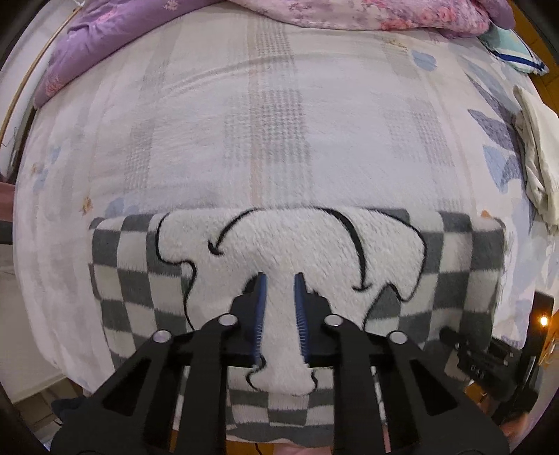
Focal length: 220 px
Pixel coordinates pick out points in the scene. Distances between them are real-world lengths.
line length pixel 414,310 to pixel 171,266 = 26.3 cm
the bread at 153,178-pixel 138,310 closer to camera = No bread in view
estimated 3D distance, the bed sheet at 273,116 to pixel 161,216 = 18.5 cm
